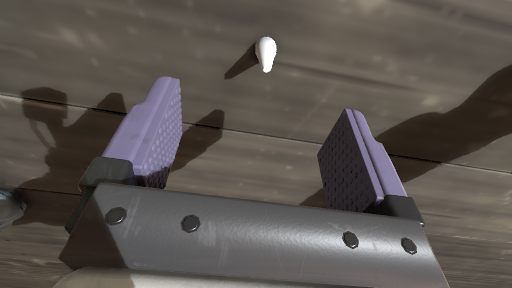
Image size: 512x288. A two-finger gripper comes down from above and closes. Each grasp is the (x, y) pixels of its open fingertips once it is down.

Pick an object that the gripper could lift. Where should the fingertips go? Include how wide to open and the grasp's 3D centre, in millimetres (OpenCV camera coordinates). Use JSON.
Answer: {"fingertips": [[242, 48], [289, 46]], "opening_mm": 36, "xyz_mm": [7, -72, 181]}

